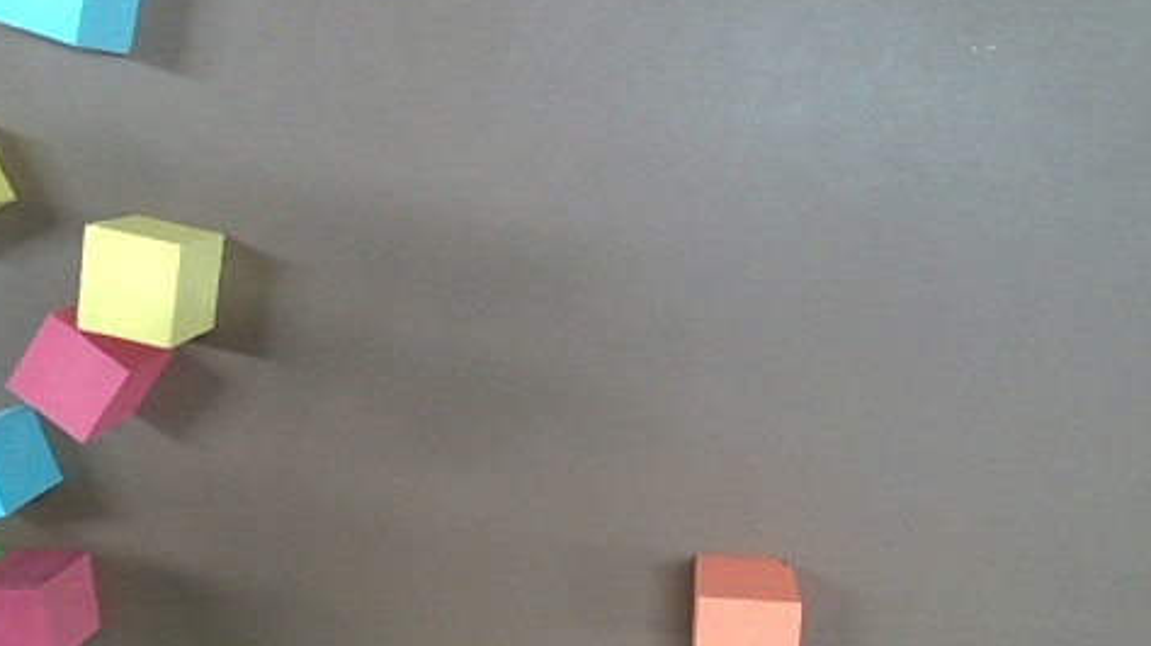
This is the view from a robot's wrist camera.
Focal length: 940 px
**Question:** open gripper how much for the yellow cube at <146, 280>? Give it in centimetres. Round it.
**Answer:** roughly 8 centimetres

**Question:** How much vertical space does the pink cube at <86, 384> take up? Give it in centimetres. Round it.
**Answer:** roughly 6 centimetres

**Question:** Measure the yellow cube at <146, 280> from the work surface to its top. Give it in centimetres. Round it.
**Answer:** roughly 6 centimetres

